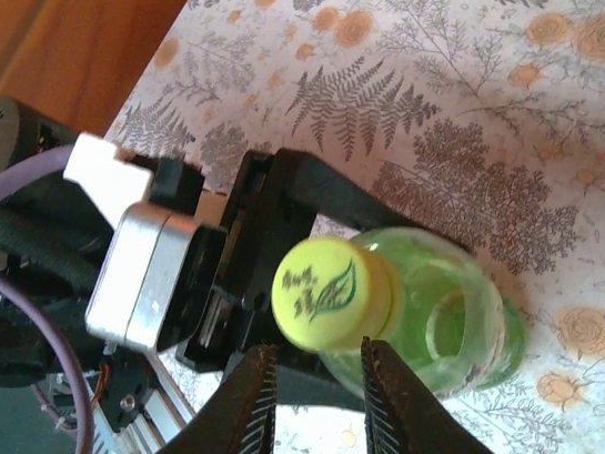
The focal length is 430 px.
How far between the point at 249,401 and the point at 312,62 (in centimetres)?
41.8

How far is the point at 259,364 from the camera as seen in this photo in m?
0.08

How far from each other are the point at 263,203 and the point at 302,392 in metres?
0.08

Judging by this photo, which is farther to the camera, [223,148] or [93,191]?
[223,148]

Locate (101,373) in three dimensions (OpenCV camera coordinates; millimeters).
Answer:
(-211, 154, 457)

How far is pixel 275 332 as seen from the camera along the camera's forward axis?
213mm

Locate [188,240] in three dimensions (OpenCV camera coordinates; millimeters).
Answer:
(-33, 4, 124)

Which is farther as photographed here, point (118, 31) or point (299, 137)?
point (118, 31)

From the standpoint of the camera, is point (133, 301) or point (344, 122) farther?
point (344, 122)

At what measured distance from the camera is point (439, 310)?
0.428 ft

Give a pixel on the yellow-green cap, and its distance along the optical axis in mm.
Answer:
[326,293], 107 mm

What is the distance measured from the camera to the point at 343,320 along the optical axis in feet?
0.34

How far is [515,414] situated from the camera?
0.27m

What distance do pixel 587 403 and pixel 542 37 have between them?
256 millimetres

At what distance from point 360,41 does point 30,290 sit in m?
0.34

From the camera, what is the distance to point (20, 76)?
1.877 feet

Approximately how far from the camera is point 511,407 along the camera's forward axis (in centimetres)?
27.0

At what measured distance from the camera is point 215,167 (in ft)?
1.56
